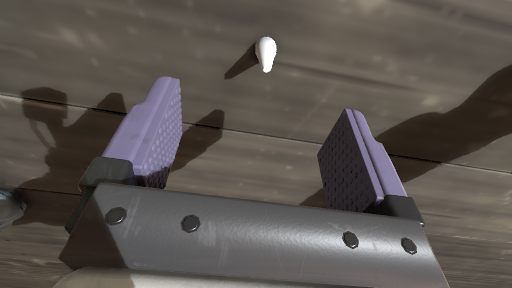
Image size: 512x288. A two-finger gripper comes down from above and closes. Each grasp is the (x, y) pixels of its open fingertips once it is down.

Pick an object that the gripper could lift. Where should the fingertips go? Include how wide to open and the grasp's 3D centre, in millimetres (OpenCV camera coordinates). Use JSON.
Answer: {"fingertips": [[242, 48], [289, 46]], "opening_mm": 36, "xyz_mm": [7, -72, 181]}

